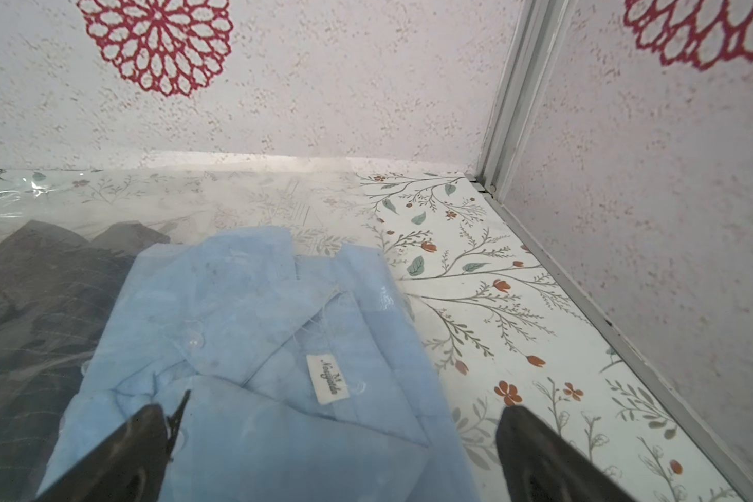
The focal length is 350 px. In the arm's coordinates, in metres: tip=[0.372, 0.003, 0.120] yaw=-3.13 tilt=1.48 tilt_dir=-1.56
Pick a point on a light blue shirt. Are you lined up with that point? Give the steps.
Light blue shirt: pixel (262, 335)
Where the gripper would land if lowered straight down: below the picture
Error right in the picture ≈ -0.046 m
Error up in the picture ≈ 0.101 m
Picture right, in the arm's axes = (cos(yaw), sin(yaw)) = (cos(-3.13), sin(-3.13)) = (-1.000, -0.012)
Picture up, in the arm's axes = (-sin(yaw), cos(yaw)) = (0.012, -1.000)
Move = error right × picture right + error up × picture up = -0.046 × (-1.000, -0.012) + 0.101 × (0.012, -1.000) = (0.047, -0.100) m
Goal = tip + move = (0.372, 0.003) + (0.047, -0.100) = (0.419, -0.097) m
Length of the move = √(0.047² + (-0.100)²) = 0.110 m
Lined up (within 0.02 m)? 0.110 ≥ 0.02, so no
